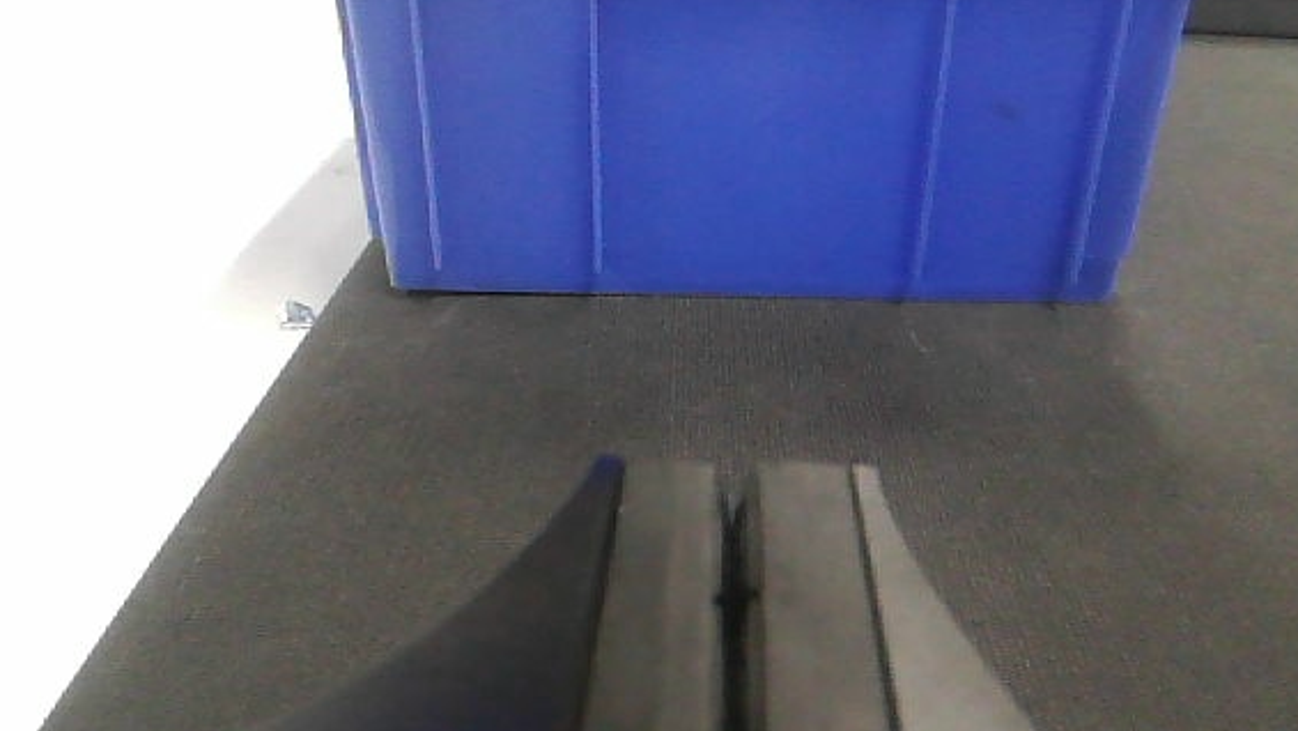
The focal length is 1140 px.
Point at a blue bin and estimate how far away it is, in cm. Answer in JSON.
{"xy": [671, 54], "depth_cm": 43.5}
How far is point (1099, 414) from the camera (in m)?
0.414
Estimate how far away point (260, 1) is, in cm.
110.3
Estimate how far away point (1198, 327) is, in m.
0.483
